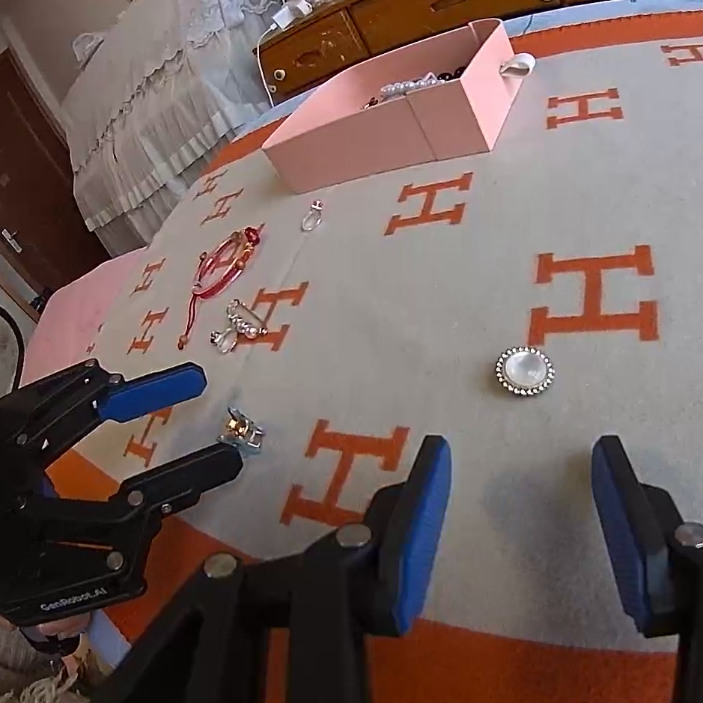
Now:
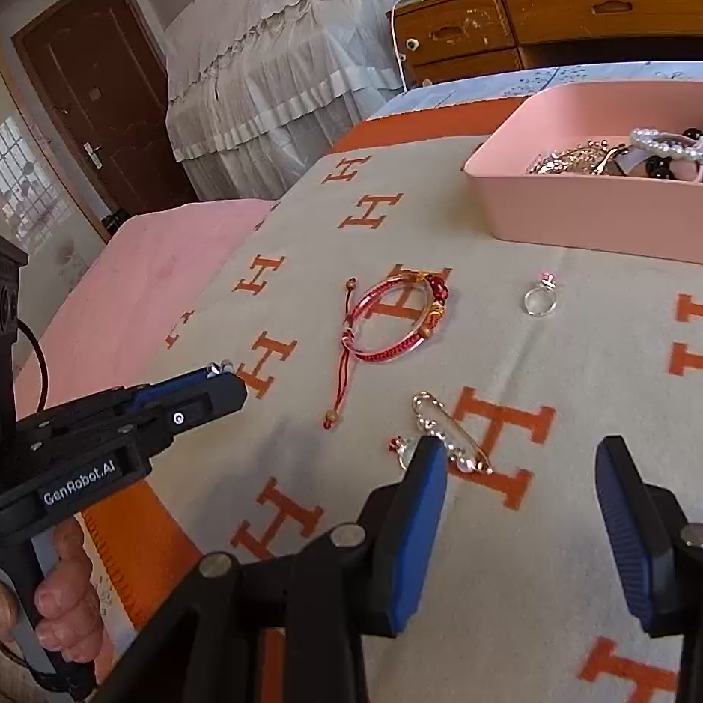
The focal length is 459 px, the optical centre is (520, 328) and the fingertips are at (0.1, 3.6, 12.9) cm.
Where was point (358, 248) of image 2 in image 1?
[211, 233]
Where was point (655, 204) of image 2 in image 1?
[376, 126]
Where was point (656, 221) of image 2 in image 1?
[382, 140]
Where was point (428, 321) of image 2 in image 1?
[242, 257]
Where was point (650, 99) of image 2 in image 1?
[413, 60]
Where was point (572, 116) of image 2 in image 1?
[358, 92]
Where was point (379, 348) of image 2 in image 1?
[211, 285]
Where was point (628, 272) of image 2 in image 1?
[373, 184]
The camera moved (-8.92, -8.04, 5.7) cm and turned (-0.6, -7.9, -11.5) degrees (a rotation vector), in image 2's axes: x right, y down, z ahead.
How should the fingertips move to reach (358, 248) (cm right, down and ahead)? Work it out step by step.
Same point in image 1: (211, 233)
Lens distortion: too large to triangulate
Depth by eye ~ 31.2 cm
Right of the camera ~ -11.7 cm
Down from the camera ~ -5.8 cm
From the fingertips = (right, down, depth) - fingertips = (-11.7, -5.8, 31.2) - (0.1, 3.6, 12.9) = (-11.8, -9.4, 18.3) cm
Between the fingers? no
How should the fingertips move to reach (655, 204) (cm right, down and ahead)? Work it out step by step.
Same point in image 1: (376, 126)
Lens distortion: too large to triangulate
Depth by eye ~ 19.9 cm
Right of the camera ~ 6.2 cm
Down from the camera ~ -5.7 cm
From the fingertips = (right, down, depth) - fingertips = (6.2, -5.7, 19.9) - (0.1, 3.6, 12.9) = (6.1, -9.3, 7.0) cm
Between the fingers? no
